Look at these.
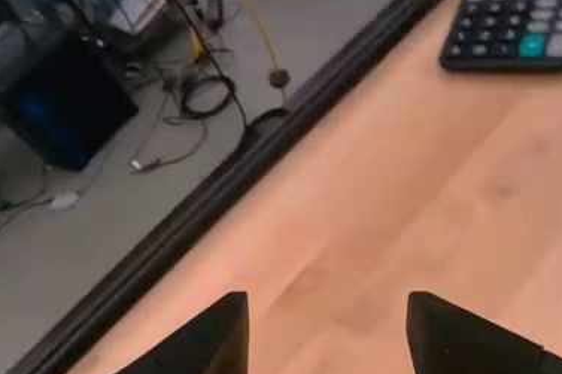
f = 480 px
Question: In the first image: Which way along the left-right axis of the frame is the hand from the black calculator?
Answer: left

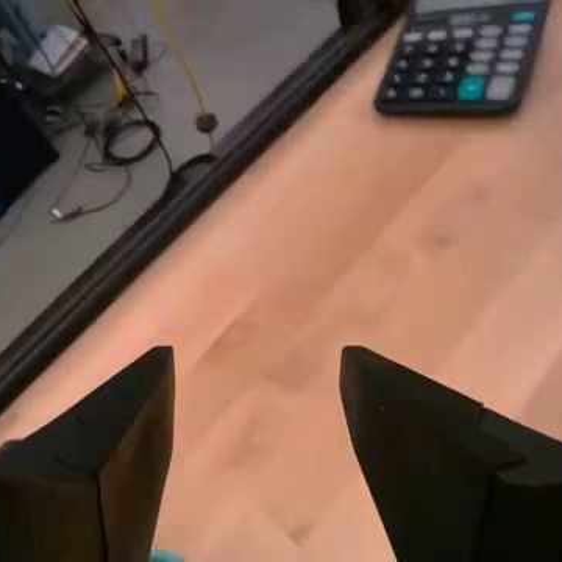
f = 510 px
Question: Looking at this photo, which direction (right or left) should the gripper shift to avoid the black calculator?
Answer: left

